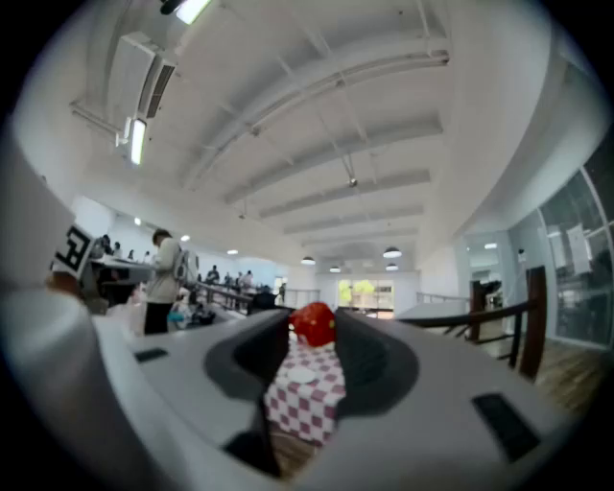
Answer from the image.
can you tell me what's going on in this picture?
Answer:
it's a fisheye view from a gripper in a big white-ceilinged room, with a red object ahead and people around tables in the background.
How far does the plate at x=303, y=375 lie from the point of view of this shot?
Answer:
about 67 cm
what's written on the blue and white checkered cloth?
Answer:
the checkered cloth is actually pinkish red and white, and i can't see any writing on it.
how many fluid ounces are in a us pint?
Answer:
there are 16 us fluid ounces in a us pint.
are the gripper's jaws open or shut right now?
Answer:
they're open, with a clear gap between them.
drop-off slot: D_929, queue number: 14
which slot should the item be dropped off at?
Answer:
it should go to slot D_929.
